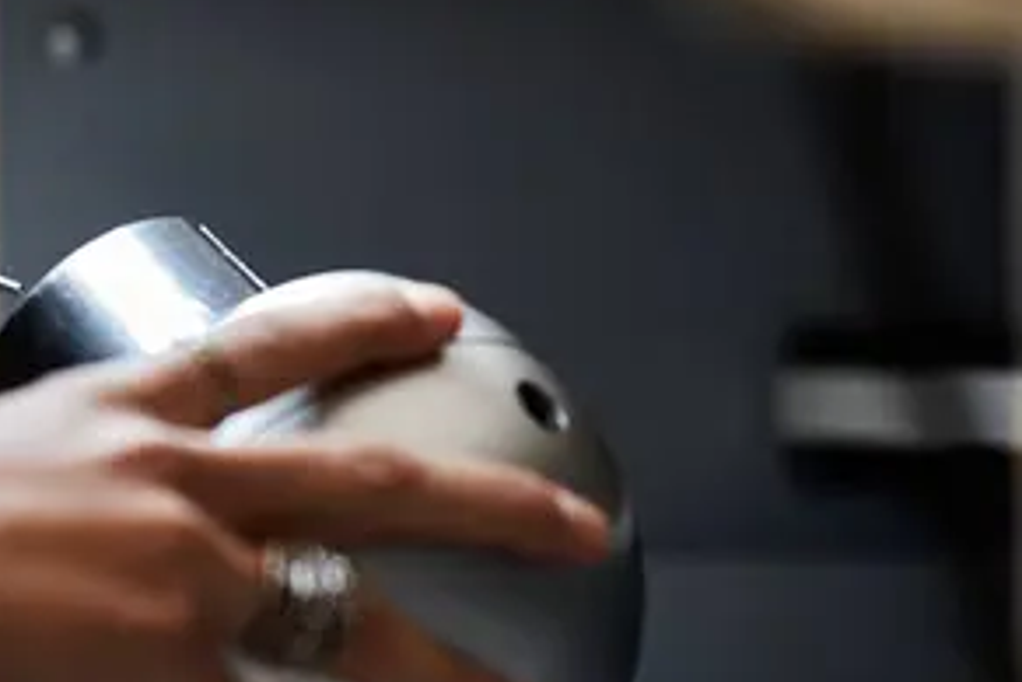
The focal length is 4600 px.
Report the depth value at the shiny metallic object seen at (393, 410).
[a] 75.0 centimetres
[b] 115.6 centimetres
b
